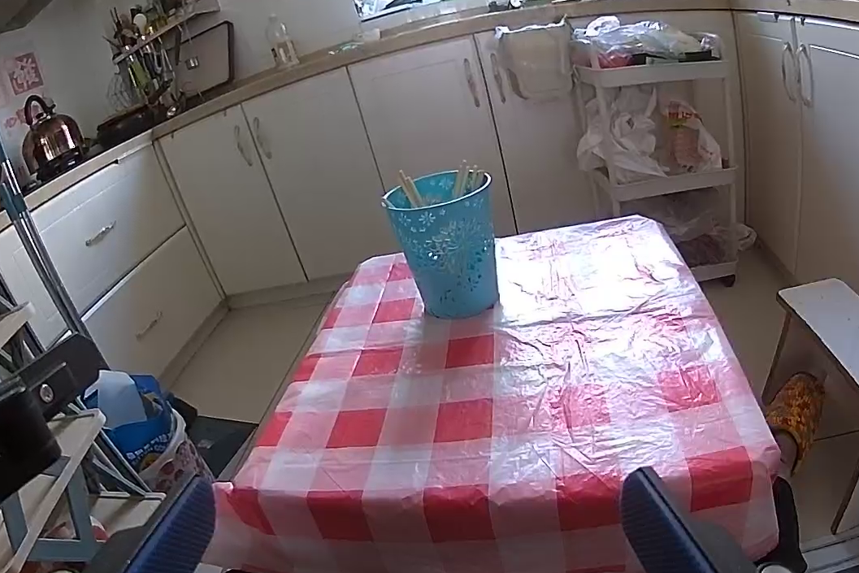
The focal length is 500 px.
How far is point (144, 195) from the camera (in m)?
1.452
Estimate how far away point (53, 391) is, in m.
0.123
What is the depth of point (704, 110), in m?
1.096
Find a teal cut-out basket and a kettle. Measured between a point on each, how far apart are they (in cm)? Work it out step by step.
Teal cut-out basket: pixel (449, 242), depth ≈ 57.1 cm
Kettle: pixel (51, 147), depth ≈ 127.9 cm
Gap in the image plane ≈ 140.7 cm
Depth gap = 127.9 - 57.1 = 70.8 cm
Straight-line distance = √(gap in the image plane² + depth gap²) = √(140.7² + 70.8²) = 157.5 cm
